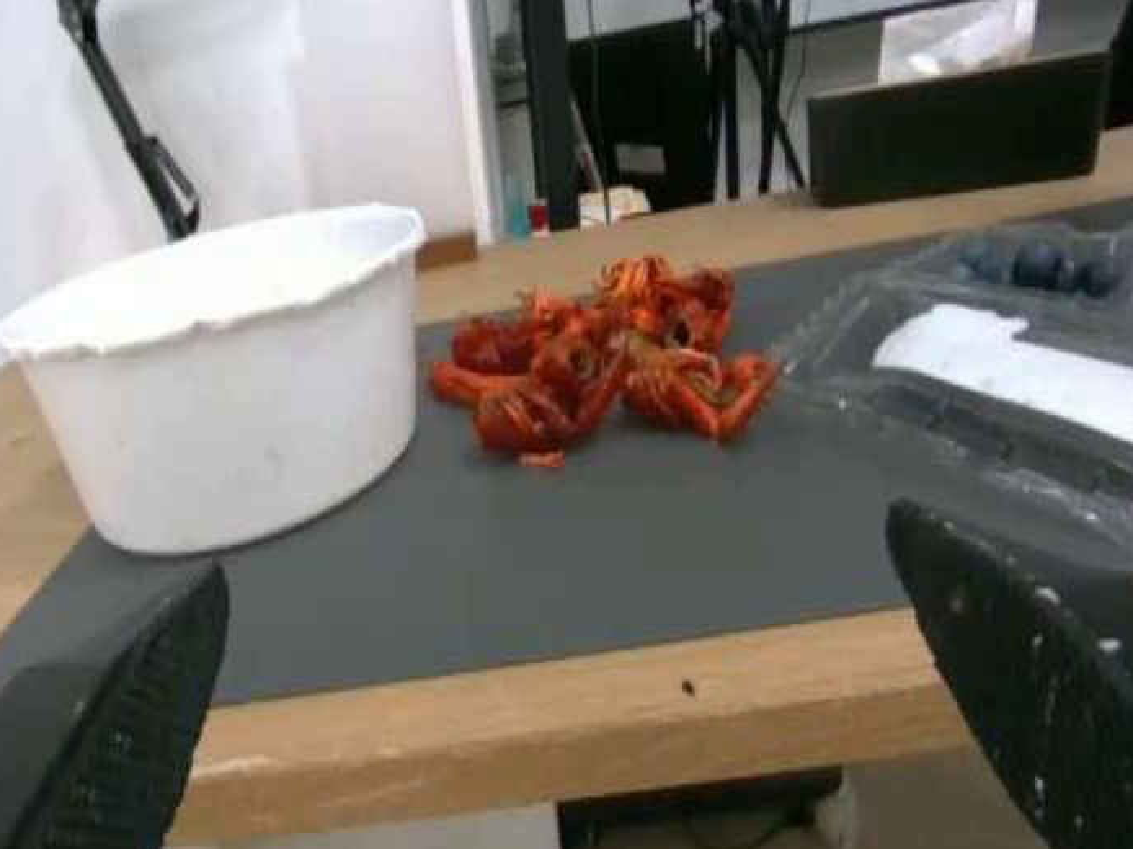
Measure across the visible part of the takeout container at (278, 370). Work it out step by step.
Physical span ≈ 17.7 cm
Edges: (55, 442), (411, 328)
Apparent span = √((411 − 55)² + (442 − 328)²) = 374 px
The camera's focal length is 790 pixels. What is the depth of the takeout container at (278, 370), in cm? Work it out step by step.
Distance = focal length × physical span / apparent span = 790 × 17.7 / 374 = 37.4 cm
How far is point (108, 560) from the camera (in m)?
0.397
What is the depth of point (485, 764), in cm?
26.0
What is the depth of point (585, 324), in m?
0.486
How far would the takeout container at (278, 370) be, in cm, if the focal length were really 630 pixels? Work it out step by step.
Distance = focal length × physical span / apparent span = 630 × 17.7 / 374 = 29.8 cm
